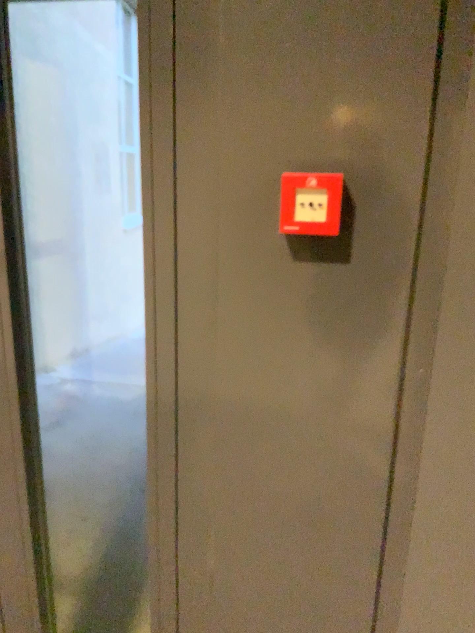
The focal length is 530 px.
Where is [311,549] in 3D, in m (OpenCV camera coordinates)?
(0.14, 0.44, 0.98)

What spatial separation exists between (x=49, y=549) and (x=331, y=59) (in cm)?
214

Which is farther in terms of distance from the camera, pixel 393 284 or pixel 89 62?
pixel 89 62

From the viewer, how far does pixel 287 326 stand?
88 centimetres

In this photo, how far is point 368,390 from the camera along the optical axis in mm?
878

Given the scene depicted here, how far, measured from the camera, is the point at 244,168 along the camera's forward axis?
824 mm

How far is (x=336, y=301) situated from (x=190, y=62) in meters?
0.43

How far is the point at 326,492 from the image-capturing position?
0.94 m

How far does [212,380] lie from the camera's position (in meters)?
0.93

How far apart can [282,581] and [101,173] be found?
9.11ft

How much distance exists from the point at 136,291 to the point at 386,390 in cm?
268

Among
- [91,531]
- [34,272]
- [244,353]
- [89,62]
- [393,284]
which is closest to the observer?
[393,284]

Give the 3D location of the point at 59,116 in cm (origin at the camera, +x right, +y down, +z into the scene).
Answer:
(-107, -117, 323)

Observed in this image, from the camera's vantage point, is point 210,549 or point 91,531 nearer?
point 210,549

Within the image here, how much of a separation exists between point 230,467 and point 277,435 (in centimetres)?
11

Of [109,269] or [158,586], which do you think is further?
[109,269]

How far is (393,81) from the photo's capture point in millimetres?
753

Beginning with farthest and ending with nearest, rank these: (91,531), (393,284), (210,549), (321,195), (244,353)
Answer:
(91,531) → (210,549) → (244,353) → (393,284) → (321,195)

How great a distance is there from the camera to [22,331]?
1.04 metres

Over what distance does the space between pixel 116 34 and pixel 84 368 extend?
6.95 feet

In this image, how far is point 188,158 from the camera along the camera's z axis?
2.76 feet

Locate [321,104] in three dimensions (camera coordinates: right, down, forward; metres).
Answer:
(0.12, -0.30, 0.78)

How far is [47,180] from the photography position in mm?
3369
